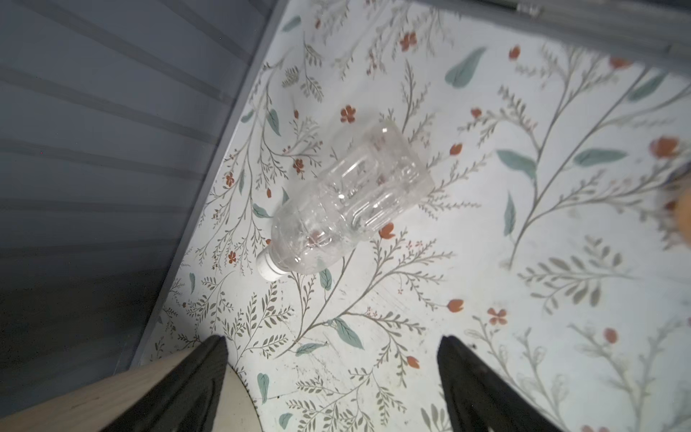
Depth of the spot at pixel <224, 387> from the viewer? About 27.3 cm.
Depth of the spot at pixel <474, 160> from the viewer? About 17.9 cm.
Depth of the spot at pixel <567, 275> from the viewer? About 15.3 cm.
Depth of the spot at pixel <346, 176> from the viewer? About 23.1 cm.
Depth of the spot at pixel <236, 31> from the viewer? About 29.4 cm.
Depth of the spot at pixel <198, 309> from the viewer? About 33.6 cm.
